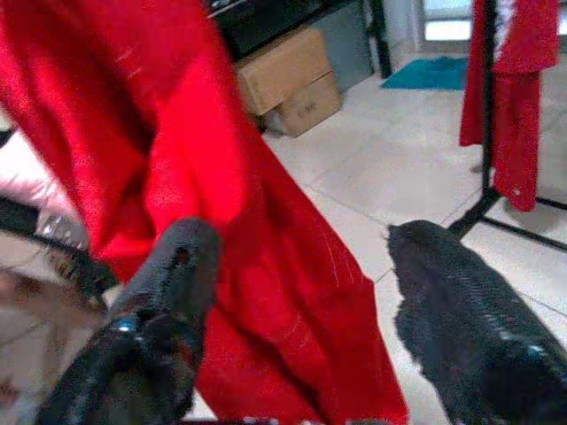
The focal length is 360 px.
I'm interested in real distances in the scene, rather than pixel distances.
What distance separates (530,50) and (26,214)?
3.474 feet

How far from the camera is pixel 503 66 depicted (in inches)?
27.10

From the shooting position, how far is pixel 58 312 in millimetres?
934

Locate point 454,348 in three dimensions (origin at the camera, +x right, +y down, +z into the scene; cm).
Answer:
(3.2, 2.6, 6.7)

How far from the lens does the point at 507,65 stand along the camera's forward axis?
0.684 metres

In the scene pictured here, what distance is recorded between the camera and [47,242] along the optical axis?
0.765 m

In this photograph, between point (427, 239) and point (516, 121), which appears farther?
point (516, 121)

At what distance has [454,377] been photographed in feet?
0.221

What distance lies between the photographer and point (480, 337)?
61 mm

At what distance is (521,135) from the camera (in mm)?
768

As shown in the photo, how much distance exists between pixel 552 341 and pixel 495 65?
2.669ft

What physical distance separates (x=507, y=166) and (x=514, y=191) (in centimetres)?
6.5

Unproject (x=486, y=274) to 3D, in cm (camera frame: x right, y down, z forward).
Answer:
(4.1, 1.3, 7.1)

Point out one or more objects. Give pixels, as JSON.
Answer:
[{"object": "red cloth", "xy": [266, 293]}]

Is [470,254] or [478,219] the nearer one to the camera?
[470,254]

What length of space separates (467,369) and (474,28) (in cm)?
98.2

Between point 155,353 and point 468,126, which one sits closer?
point 155,353

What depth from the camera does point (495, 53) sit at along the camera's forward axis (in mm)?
792
